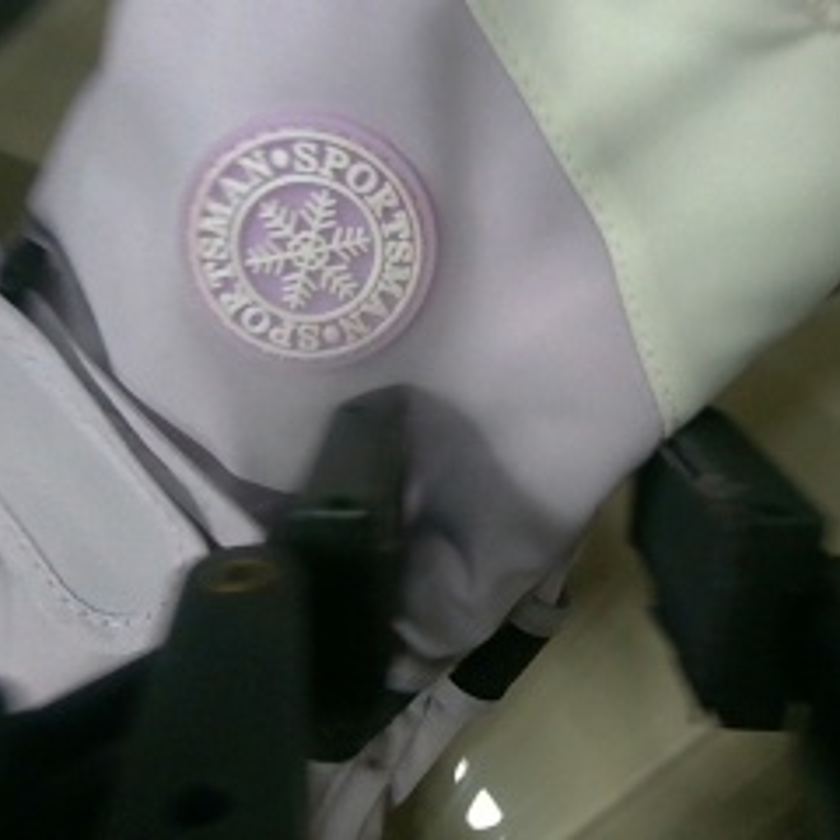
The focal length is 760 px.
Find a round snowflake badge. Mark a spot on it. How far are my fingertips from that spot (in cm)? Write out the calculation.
Where the fingertips would meet: pixel (507, 463), depth: about 11.2 cm
Round snowflake badge: pixel (309, 218), depth: about 8.2 cm
Ahead = object depth - fingertip depth = 8.2 - 11.2 = -3.0 cm
Right of the fingertips: about -2.4 cm
Down from the fingertips: about -2.8 cm
Straight-line distance = sqrt(ahead^2 + right^2 + down^2) = sqrt((-3.0)^2 + (-2.4)^2 + (-2.8)^2) = 4.8 cm
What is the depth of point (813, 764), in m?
0.07
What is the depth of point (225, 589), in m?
0.07
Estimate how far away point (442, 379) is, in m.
0.09
